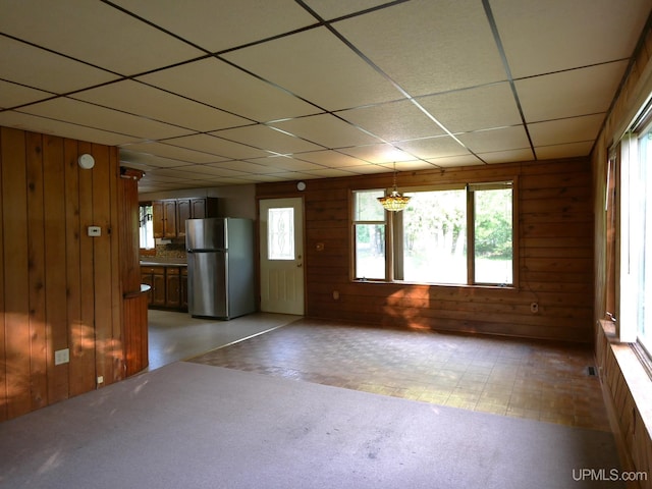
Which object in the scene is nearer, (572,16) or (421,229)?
(572,16)

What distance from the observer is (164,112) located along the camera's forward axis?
9.27 ft

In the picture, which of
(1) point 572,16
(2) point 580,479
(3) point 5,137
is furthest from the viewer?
(3) point 5,137

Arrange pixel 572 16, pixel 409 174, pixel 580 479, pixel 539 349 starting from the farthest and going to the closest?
pixel 409 174 → pixel 539 349 → pixel 580 479 → pixel 572 16

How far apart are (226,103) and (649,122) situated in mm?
2506

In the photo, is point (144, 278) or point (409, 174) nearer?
point (409, 174)

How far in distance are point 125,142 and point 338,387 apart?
2.88 m

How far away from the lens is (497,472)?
235 centimetres

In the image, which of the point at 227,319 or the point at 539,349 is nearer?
the point at 539,349

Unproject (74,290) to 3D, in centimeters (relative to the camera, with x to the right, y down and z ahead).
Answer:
(-215, 40, 355)

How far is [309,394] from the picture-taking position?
3.49m

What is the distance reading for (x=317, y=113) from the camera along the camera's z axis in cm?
294

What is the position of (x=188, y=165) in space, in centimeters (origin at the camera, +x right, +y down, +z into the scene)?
(-166, -95, 502)

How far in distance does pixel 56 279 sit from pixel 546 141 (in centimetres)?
455

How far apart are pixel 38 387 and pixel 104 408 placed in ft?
1.76

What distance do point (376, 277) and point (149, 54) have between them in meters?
4.83

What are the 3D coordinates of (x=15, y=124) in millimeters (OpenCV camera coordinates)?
(-2257, -871, 3023)

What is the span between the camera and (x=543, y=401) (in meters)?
3.28

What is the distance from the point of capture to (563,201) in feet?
16.5

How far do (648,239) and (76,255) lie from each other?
4247mm

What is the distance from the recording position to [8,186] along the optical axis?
3.07 meters

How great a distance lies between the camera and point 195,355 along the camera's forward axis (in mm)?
4715

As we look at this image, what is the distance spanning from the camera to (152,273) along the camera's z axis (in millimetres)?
7668
